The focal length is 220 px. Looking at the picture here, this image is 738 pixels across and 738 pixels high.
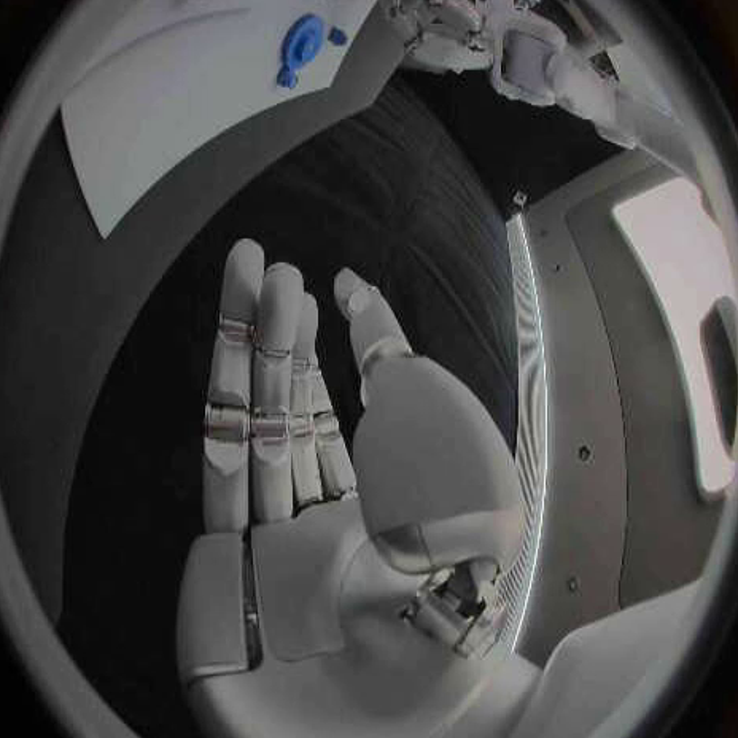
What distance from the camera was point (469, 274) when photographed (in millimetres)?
1178

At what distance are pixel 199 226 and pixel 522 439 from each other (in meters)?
1.566

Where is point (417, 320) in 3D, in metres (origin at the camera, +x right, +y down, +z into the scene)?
(0.193, -0.155, 0.833)

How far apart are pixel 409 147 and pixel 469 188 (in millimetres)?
804

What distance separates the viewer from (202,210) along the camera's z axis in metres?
0.203

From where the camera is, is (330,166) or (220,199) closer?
(220,199)

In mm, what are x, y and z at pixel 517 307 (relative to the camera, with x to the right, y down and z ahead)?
(1266, -419, 1546)

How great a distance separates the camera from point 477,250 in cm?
133.3

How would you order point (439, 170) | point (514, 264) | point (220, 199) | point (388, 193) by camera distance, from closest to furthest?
point (220, 199) < point (388, 193) < point (439, 170) < point (514, 264)

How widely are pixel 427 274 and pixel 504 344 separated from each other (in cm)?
75.9

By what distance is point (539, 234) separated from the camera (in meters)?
1.718

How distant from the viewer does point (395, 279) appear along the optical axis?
807 millimetres

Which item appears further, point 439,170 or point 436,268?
point 439,170

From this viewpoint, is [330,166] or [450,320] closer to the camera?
[330,166]

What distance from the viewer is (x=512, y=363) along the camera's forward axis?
4.223 ft

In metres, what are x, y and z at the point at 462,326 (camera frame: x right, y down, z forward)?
(0.466, -0.170, 1.008)

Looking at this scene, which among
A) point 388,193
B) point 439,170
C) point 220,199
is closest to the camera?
point 220,199

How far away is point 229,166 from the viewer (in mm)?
197

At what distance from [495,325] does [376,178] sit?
99.2 centimetres

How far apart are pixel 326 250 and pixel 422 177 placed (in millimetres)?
942

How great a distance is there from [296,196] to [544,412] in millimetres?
1769

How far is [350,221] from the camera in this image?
2.419 ft

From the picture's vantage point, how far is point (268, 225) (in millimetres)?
555
